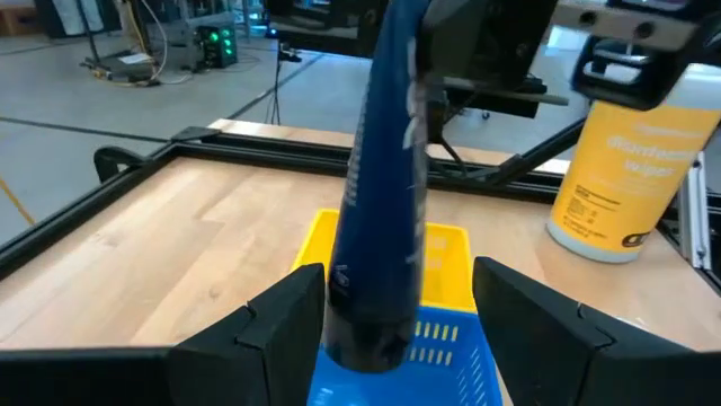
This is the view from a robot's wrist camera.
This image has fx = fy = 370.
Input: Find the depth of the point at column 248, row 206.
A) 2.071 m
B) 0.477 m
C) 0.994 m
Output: B
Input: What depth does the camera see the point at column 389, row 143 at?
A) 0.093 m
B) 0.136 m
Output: A
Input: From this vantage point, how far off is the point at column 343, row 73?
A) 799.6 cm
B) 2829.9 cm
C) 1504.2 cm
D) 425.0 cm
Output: D
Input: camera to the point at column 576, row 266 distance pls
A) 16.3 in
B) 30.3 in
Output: A
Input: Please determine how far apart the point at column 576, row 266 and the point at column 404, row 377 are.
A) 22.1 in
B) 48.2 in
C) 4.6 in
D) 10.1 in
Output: D
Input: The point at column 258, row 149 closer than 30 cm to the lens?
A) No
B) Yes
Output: A
